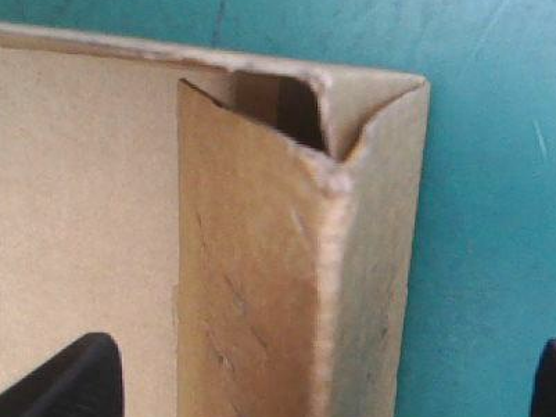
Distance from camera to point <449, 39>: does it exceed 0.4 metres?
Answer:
No
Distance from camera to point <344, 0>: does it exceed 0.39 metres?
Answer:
No
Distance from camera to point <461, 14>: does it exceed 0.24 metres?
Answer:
No
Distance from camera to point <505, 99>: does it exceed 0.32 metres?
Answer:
No
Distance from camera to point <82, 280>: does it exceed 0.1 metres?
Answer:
Yes
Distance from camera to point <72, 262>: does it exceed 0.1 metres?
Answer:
Yes
